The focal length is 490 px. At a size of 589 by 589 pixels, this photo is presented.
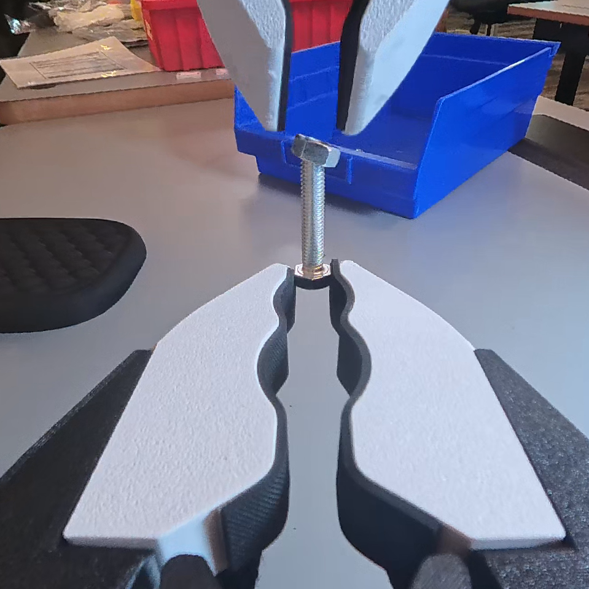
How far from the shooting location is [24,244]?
1.223 feet

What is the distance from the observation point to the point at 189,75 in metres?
0.781

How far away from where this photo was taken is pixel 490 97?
0.431 meters

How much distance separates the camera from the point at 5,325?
1.031 feet

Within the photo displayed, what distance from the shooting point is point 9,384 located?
11.03 inches

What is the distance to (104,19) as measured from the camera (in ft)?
4.067

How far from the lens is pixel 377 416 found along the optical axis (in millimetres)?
80

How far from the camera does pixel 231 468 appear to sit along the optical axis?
0.073 meters

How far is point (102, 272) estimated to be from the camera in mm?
337

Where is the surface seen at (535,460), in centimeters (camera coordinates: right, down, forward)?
(3.6, 2.5, 7.2)
